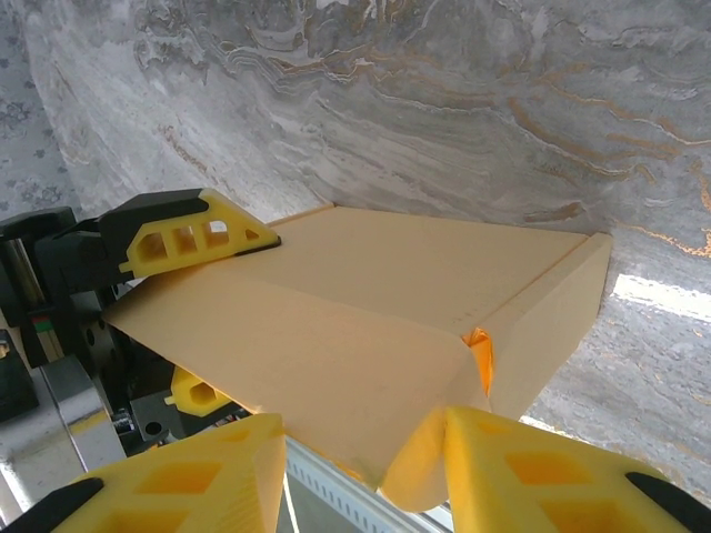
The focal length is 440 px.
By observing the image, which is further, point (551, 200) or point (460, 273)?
point (551, 200)

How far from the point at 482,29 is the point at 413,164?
6.6 cm

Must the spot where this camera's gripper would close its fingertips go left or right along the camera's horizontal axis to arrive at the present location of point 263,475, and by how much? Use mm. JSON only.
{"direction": "left", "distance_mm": 18}

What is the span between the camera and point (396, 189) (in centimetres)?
22.8

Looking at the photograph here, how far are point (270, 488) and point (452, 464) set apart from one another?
0.116 feet

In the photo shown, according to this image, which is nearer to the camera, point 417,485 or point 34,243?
point 417,485

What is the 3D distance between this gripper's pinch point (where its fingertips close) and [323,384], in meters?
0.01

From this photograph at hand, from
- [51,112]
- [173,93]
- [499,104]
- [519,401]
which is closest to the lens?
[519,401]

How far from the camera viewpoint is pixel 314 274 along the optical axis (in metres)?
0.15

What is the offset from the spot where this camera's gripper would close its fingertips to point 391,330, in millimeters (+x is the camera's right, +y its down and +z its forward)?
(8, -19, 20)

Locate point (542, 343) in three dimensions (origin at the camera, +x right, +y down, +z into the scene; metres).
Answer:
(0.058, 0.024, 0.134)

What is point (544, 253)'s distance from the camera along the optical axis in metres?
0.16

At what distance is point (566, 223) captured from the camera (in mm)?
177

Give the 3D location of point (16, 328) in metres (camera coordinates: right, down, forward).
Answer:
(-0.118, 0.021, 0.148)

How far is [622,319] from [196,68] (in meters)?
0.30

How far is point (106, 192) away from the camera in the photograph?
1.714 ft

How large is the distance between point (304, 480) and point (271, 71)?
1.311ft

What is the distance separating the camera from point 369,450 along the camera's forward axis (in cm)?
8.4

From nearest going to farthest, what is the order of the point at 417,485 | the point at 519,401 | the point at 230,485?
the point at 230,485 → the point at 417,485 → the point at 519,401

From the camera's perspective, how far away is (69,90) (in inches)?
18.60

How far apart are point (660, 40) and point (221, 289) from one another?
166mm

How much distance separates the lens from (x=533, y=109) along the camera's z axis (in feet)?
0.55

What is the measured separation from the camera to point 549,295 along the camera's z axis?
12.9 cm

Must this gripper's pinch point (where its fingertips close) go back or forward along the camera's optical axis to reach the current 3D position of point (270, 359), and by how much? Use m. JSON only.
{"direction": "forward", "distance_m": 0.021}

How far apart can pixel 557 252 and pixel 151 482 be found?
145 millimetres

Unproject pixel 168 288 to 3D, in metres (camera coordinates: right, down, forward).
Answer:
(-0.074, 0.008, 0.170)
